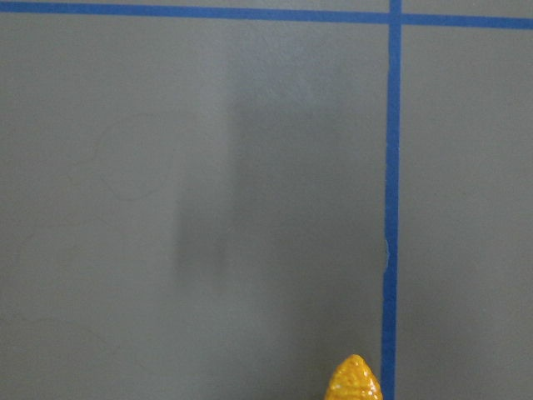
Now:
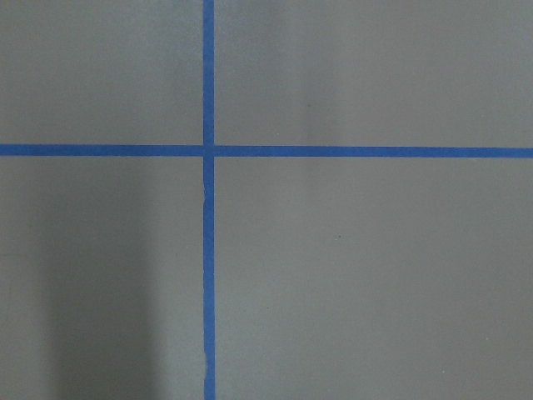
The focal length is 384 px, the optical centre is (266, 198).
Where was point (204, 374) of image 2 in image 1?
[384, 265]
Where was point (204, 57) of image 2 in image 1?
out of view
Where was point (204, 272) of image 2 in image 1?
[387, 146]
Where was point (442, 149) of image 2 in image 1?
out of view
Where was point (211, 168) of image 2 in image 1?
[398, 36]
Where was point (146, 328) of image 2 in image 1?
[320, 203]
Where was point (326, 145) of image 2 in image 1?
[529, 18]
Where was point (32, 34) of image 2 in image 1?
out of view
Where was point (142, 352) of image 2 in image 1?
[314, 231]
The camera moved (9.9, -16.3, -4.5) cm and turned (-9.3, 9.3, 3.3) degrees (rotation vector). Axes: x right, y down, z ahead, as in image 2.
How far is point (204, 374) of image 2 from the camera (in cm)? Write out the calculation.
Match in image 1: (384, 265)
Lens distortion: small
Without the rotation = (384, 265) rotated by (9.3, -9.3, -3.3) degrees = (319, 196)
Shift in y = 196 - 374 = -178 px
Pixels from centre = 196 - 198 = -2 px
Depth = (focal length * move down - pixels from centre * move ahead) / shift = (384 * (-16.3) - (-2) * (-4.5)) / (-178) = (-6259.2 - 9) / (-178) = -6268.2 / (-178) = 35.2 cm
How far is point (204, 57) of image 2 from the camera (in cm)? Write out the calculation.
Match in image 1: out of view, so can't triangulate
Depth ~ 34.8 cm
